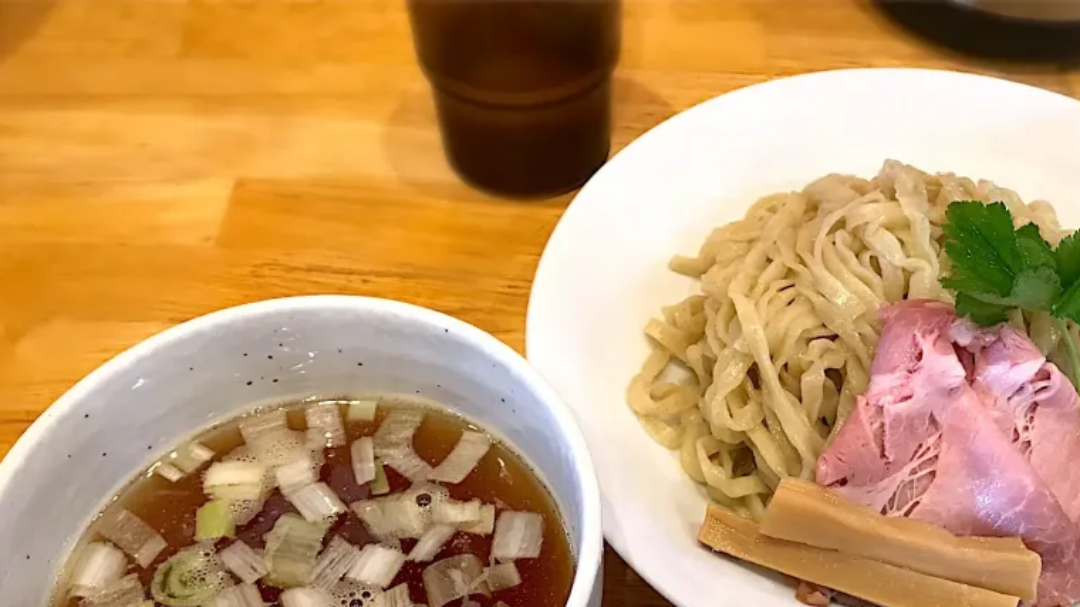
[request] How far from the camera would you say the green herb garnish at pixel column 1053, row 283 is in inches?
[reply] 18 in
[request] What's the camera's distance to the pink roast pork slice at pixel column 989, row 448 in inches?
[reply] 18 in
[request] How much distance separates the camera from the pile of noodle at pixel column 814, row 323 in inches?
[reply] 20 in
